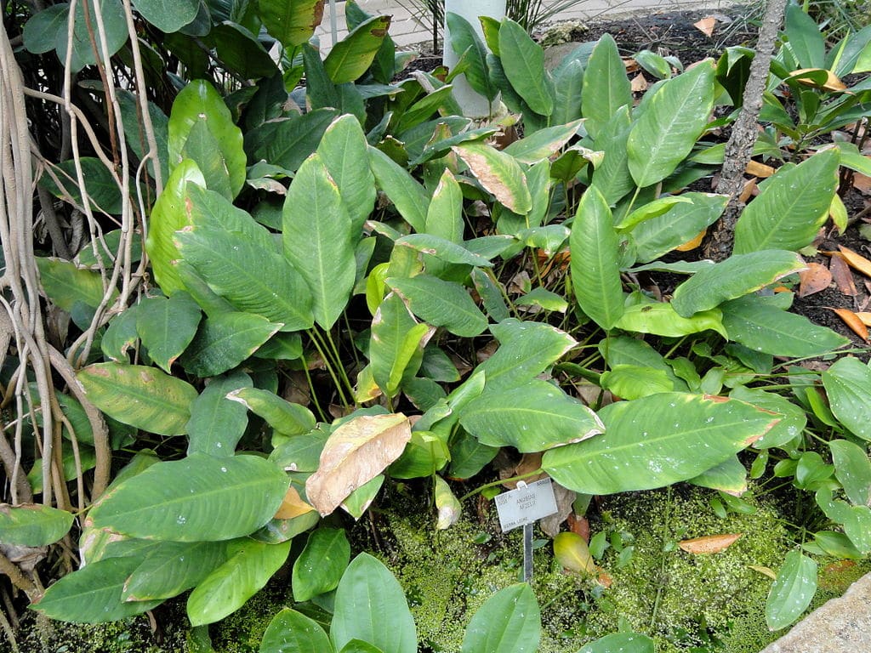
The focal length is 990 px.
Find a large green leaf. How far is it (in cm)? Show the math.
Location: (657, 443)
Opposite edges: (547, 471), (770, 413)
Apparent size = √((770 - 547)² + (471 - 413)²) = 230 px
True size ≈ 28.7 cm
Depth = focal length · true size / apparent size = 990 · 28.7 / 230 = 123.5 cm
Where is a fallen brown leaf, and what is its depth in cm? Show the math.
Location: (709, 543)
Opposite edges: (680, 547), (742, 534)
Apparent size = √((742 - 680)² + (547 - 534)²) = 63 px
True size ≈ 9.3 cm
Depth = focal length · true size / apparent size = 990 · 9.3 / 63 = 146.1 cm
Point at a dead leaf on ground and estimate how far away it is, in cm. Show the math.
Location: (356, 457)
Opposite edges: (309, 501), (403, 414)
Apparent size = √((403 - 309)² + (501 - 414)²) = 128 px
True size ≈ 15.7 cm
Depth = focal length · true size / apparent size = 990 · 15.7 / 128 = 121.4 cm
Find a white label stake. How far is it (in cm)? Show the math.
Location: (526, 513)
Opposite edges: (523, 580), (530, 483)
Apparent size = √((530 - 523)² + (580 - 483)²) = 97 px
True size ≈ 13.0 cm
Depth = focal length · true size / apparent size = 990 · 13.0 / 97 = 132.7 cm
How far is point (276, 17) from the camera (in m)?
1.54
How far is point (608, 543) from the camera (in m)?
1.44
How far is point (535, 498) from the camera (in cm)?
133.6
